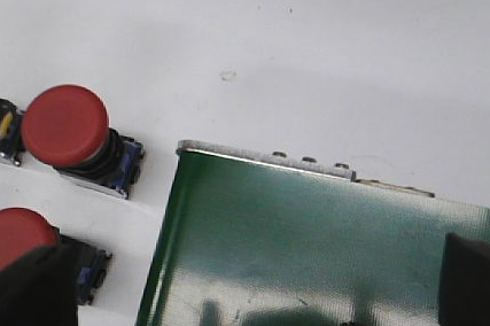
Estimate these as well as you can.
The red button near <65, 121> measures 3.7 centimetres across.
